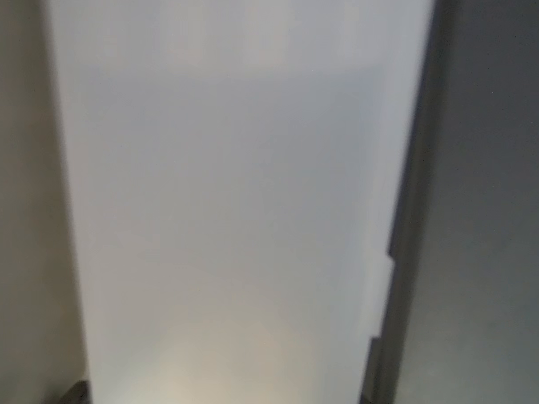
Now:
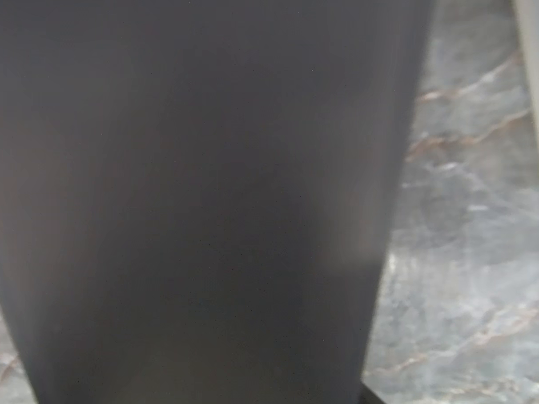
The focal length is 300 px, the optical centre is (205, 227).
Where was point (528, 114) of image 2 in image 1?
out of view
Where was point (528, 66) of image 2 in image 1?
out of view
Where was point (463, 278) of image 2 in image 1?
out of view
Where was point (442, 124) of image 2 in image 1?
out of view
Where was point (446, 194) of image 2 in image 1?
out of view
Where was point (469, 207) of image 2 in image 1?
out of view
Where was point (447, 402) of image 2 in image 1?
out of view
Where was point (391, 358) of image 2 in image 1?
out of view
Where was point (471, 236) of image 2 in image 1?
out of view
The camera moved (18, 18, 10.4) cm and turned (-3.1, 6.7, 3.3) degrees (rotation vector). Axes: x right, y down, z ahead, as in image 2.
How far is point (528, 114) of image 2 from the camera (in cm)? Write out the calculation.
Match in image 1: out of view, so can't triangulate
Depth ≈ 6.5 cm
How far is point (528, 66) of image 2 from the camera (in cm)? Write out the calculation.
Match in image 1: out of view, so can't triangulate
Depth ≈ 6.1 cm
